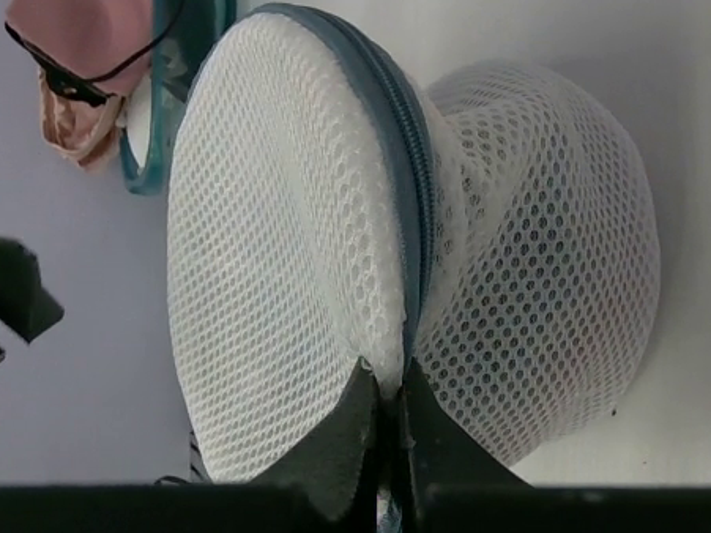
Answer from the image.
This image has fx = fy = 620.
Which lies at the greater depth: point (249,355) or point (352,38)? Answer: Point (249,355).
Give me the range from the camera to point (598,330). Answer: ~17.6 centimeters.
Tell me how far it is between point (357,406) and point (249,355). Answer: ~10.1 centimeters.
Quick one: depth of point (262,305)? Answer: ~19.8 centimeters.
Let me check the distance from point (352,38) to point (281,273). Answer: ~7.2 centimeters.
